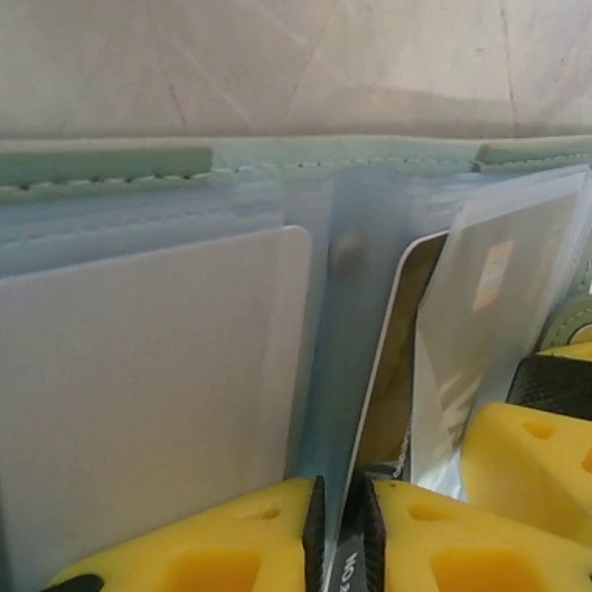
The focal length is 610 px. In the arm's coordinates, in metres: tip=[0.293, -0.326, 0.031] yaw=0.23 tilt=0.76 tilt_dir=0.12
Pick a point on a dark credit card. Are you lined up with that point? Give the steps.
Dark credit card: pixel (393, 372)
Going straight down, the gripper lands at: (342, 508)
Gap right in the picture ≈ 0.011 m
Gap up in the picture ≈ 0.021 m
Picture right, in the arm's axes = (cos(yaw), sin(yaw)) = (cos(0.23), sin(0.23)) = (0.974, 0.228)
Picture up, in the arm's axes = (-sin(yaw), cos(yaw)) = (-0.228, 0.974)
Move = gap right × picture right + gap up × picture up = 0.011 × (0.974, 0.228) + 0.021 × (-0.228, 0.974) = (0.006, 0.023) m
Target = tip + move = (0.293, -0.326) + (0.006, 0.023) = (0.299, -0.303) m
Distance to move = √(0.006² + 0.023²) = 0.024 m
Lined up (within 0.02 m)? 0.024 ≥ 0.02, so no
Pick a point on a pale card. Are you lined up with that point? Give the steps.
Pale card: pixel (134, 386)
Going straight down, the gripper lands at: (342, 508)
Gap right in the picture ≈ -0.025 m
Gap up in the picture ≈ 0.036 m
Picture right, in the arm's axes = (cos(yaw), sin(yaw)) = (cos(0.23), sin(0.23)) = (0.974, 0.228)
Picture up, in the arm's axes = (-sin(yaw), cos(yaw)) = (-0.228, 0.974)
Move = gap right × picture right + gap up × picture up = -0.025 × (0.974, 0.228) + 0.036 × (-0.228, 0.974) = (-0.033, 0.029) m
Target = tip + move = (0.293, -0.326) + (-0.033, 0.029) = (0.260, -0.297) m
Distance to move = √((-0.033)² + 0.029²) = 0.044 m
Lined up (within 0.02 m)? 0.044 ≥ 0.02, so no
